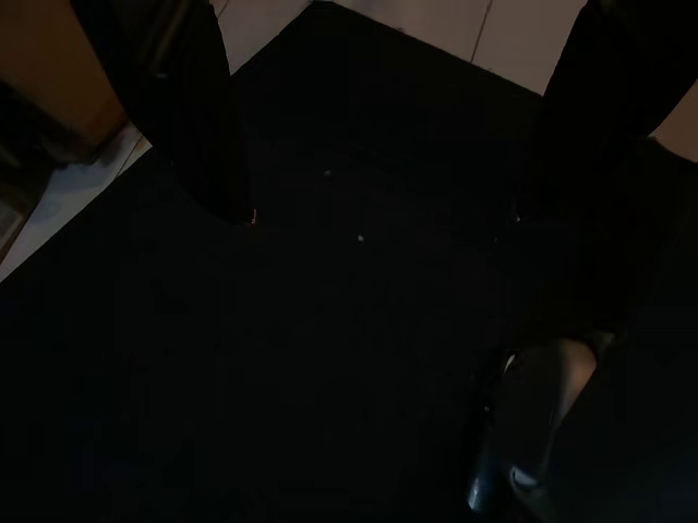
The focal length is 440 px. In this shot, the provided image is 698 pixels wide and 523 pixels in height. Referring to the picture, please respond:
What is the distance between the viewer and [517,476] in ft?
0.848

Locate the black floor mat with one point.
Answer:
(327, 327)

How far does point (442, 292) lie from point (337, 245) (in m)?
0.142

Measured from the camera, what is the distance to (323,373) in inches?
19.61

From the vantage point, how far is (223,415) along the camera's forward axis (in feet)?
1.578

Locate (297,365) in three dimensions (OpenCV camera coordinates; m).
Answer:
(-0.059, 0.123, 0.500)

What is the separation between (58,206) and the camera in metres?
0.739

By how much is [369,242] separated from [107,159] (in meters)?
0.530

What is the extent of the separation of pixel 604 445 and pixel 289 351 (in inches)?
15.36

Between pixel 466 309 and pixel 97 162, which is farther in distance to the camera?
pixel 97 162

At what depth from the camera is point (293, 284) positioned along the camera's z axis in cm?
53.5

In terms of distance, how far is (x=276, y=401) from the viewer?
1.594 feet

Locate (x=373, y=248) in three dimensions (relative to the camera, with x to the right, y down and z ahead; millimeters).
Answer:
(30, -9, 559)

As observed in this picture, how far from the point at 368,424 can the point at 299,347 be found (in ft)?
0.374

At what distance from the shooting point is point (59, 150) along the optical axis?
30.15 inches

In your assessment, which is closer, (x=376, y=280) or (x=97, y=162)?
(x=376, y=280)

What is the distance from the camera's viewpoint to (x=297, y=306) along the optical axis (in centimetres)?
52.4
